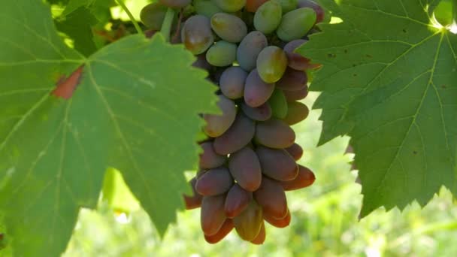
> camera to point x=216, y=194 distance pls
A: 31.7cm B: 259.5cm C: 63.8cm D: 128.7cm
C
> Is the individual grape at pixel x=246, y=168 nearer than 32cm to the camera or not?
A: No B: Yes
A
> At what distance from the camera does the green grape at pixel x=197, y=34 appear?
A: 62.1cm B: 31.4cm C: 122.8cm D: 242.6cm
A
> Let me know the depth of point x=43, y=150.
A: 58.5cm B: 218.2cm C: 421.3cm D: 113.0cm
A
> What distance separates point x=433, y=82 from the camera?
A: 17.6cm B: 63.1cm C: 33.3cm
B
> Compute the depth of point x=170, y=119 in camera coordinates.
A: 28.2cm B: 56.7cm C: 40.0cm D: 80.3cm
B
